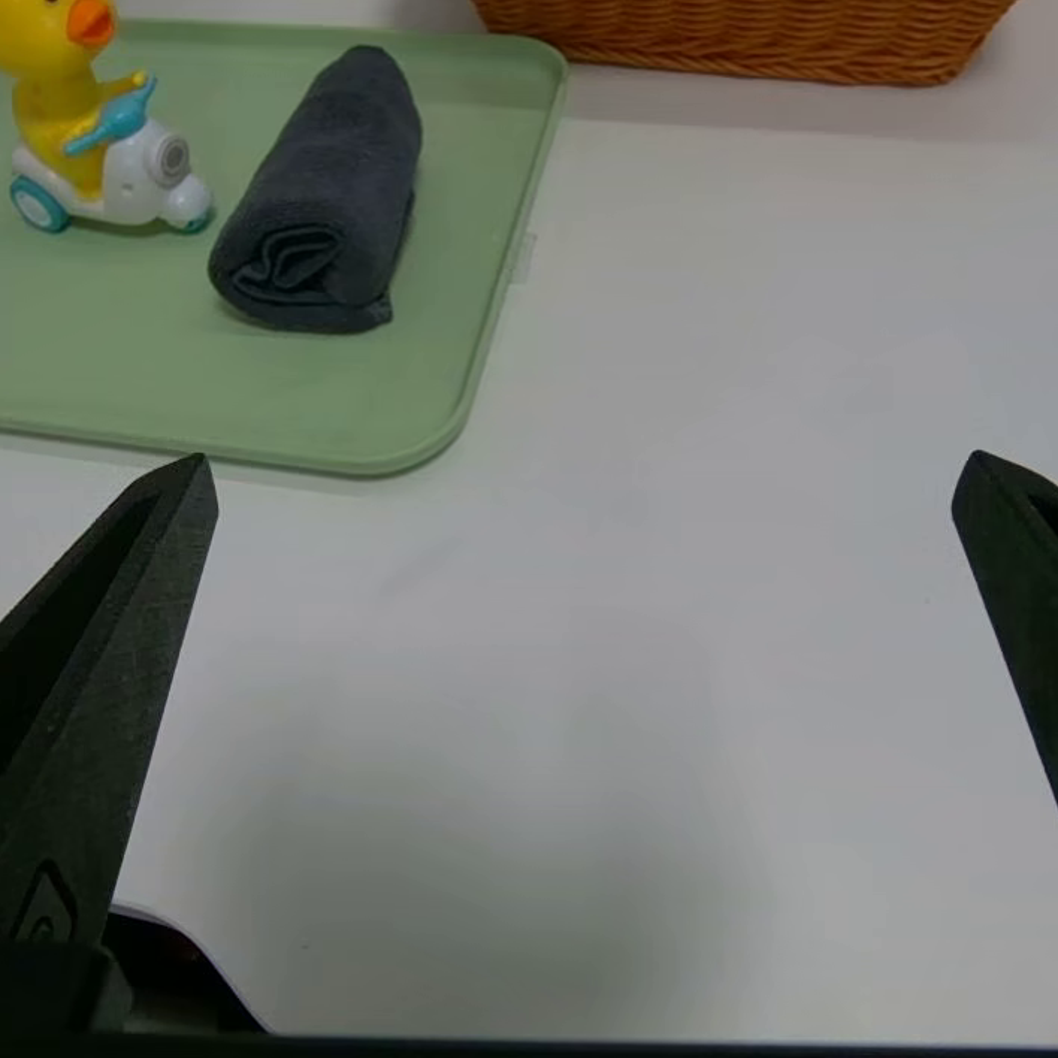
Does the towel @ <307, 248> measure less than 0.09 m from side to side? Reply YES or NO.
YES
